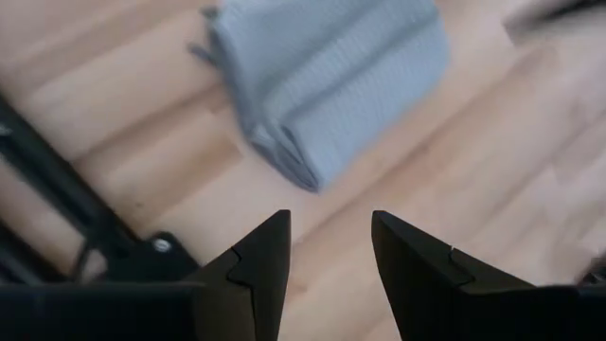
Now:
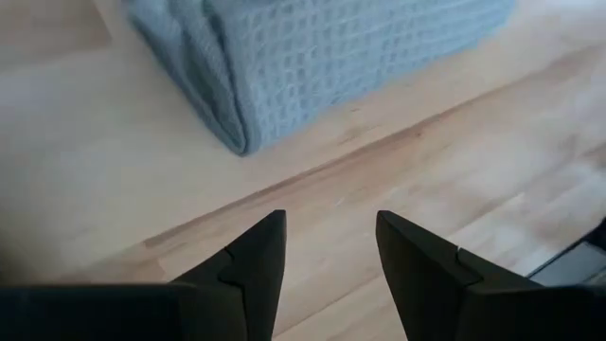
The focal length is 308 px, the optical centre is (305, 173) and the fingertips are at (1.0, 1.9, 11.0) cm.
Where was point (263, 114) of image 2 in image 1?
[320, 165]
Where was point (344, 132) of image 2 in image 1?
[373, 163]
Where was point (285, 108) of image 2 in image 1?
[331, 159]
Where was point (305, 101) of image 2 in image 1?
[341, 153]
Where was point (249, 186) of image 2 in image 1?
[324, 211]
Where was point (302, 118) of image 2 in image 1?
[343, 162]
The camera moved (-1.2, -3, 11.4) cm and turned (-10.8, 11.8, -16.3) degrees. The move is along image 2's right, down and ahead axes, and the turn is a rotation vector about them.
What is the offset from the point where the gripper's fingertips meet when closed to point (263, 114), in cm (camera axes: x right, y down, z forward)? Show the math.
Match in image 1: (320, 165)
Lens distortion: small, but the shift is too small to rely on once the turn is undone
Depth by eye ~ 13.5 cm
Right of the camera = (x - centre x) * depth / focal length = (263 - 305) * 13.5 / 308 = -1.8 cm
Down from the camera = (y - centre y) * depth / focal length = (114 - 173) * 13.5 / 308 = -2.6 cm
From the fingertips = (right, down, depth) - fingertips = (-1.8, -2.6, 13.5) - (1.0, 1.9, 11.0) = (-2.8, -4.5, 2.5) cm
If I closed now, would that point be between the fingertips? no
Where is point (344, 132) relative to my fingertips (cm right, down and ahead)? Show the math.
Match in image 1: (373, 163)
Lens distortion: small
Corrected for the turn = (373, 163) rotated by (10.8, -11.8, 16.3) degrees = (318, 116)
Shift in x = 318 - 344 = -26 px
Pixels from centre = 318 - 305 = 13 px
Depth = (focal length * move right - pixels from centre * move ahead) / shift = (308 * (-1.2) - 13 * 11.4) / (-26) = (-369.6 - 148.2) / (-26) = -517.8 / (-26) = 19.9 cm
Right of the camera = (x - centre x) * depth / focal length = (344 - 305) * 19.9 / 308 = 2.5 cm
Down from the camera = (y - centre y) * depth / focal length = (132 - 173) * 19.9 / 308 = -2.6 cm
From the fingertips = (right, down, depth) - fingertips = (2.5, -2.6, 19.9) - (1.0, 1.9, 11.0) = (1.5, -4.5, 8.9) cm
If I closed now, would that point be between the fingertips? no
